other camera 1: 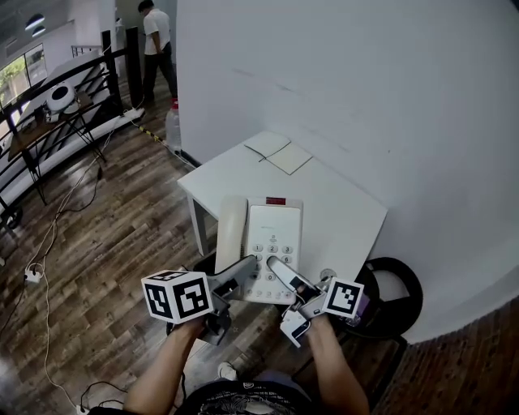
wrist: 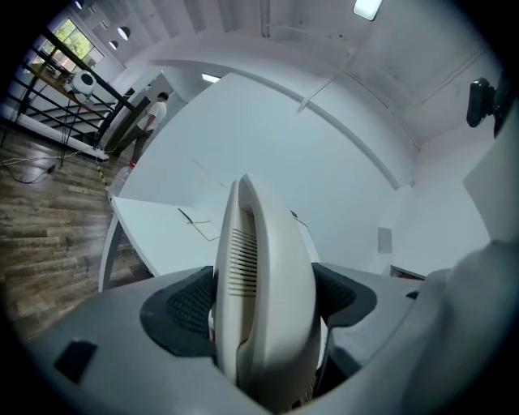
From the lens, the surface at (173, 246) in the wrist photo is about 41 cm away.
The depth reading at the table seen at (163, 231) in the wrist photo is 42 cm.
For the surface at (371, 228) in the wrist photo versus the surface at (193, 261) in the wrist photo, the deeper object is the surface at (371, 228) in the wrist photo.
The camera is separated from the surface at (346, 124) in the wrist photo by 87 cm.
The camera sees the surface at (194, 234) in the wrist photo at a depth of 60 cm.
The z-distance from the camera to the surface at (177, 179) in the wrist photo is 94 cm.
